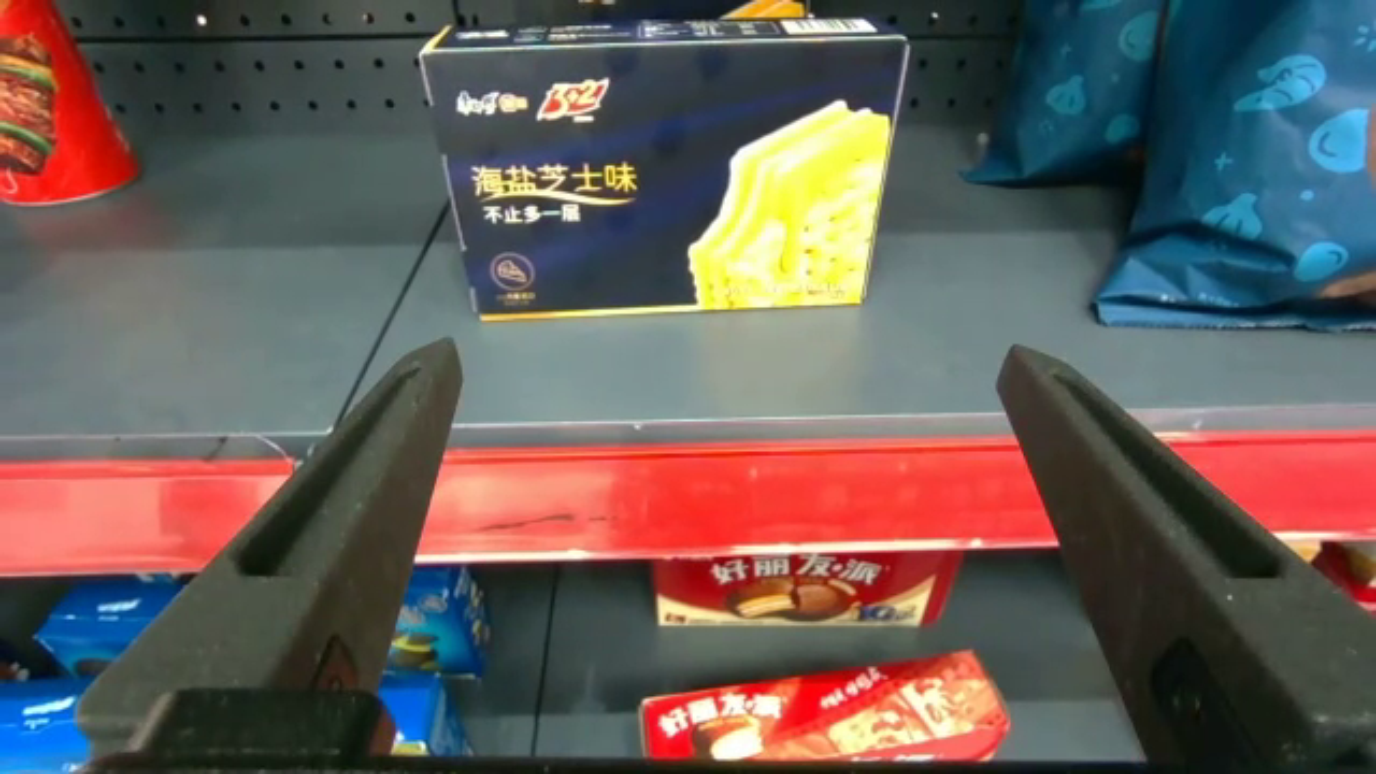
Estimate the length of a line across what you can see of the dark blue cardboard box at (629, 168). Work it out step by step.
Real span ≈ 17.4 cm
Opposite edges: (447, 175), (886, 159)
Apparent span = √((886 − 447)² + (175 − 159)²) = 439 px
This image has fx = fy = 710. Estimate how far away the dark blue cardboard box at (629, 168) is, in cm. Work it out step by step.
Distance = focal length × real span / apparent span = 710 × 17.4 / 439 = 28.1 cm
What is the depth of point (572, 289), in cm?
29.8
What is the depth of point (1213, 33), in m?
0.296
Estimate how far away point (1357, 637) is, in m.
0.068
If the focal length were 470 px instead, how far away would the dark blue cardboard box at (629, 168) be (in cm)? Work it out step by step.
Distance = focal length × real span / apparent span = 470 × 17.4 / 439 = 18.6 cm
